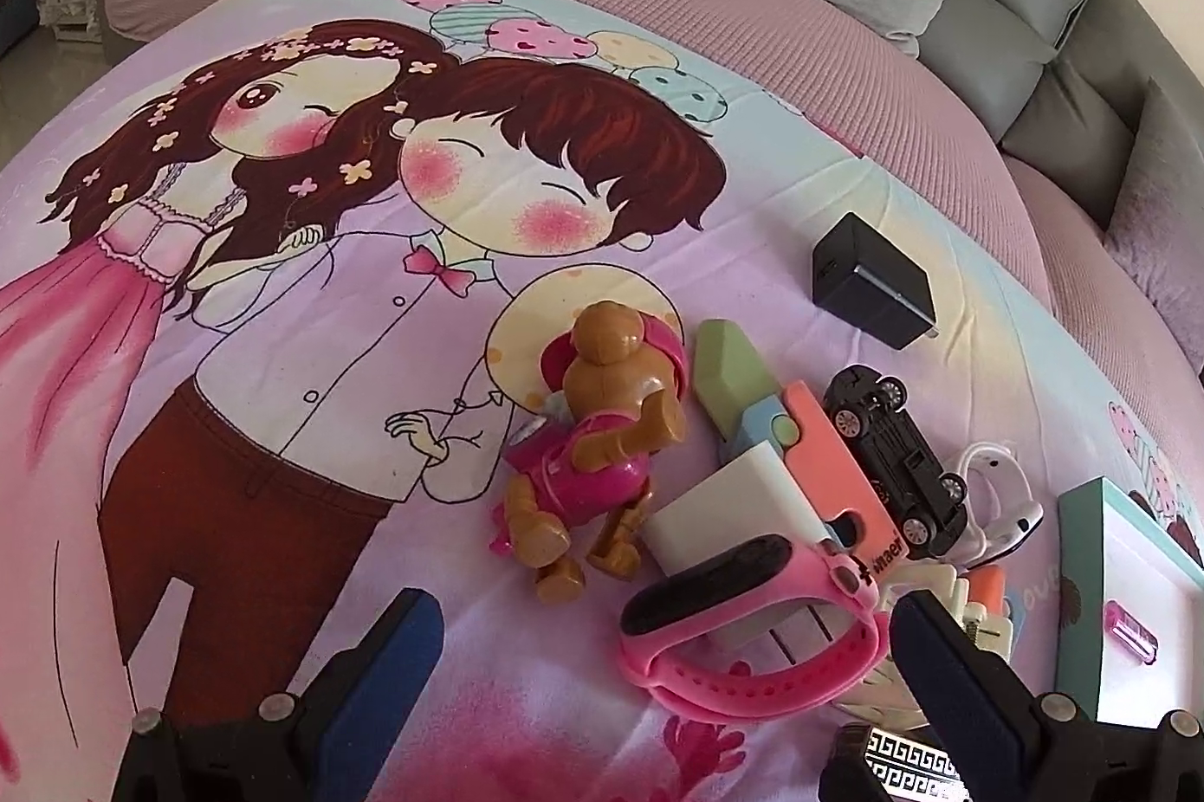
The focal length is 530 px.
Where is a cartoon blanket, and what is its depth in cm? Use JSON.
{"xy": [277, 278], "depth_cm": 13.5}
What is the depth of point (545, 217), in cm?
18.0
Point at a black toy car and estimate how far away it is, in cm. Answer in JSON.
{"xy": [917, 494], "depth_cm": 16.9}
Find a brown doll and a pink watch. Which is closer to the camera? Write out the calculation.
Brown doll: pixel (619, 368), depth: about 13.1 cm
Pink watch: pixel (768, 572), depth: about 10.9 cm
Compare the depths: 10.9 < 13.1
Closer to the camera: pink watch
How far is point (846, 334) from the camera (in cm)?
21.5
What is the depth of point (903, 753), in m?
0.138
